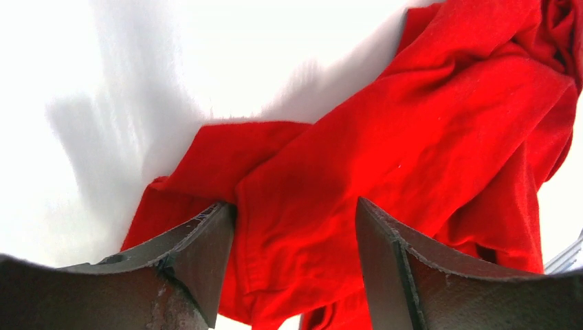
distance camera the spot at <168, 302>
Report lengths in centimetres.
Maybe 7.1 cm.
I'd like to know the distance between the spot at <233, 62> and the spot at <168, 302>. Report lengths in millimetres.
roughly 99 mm
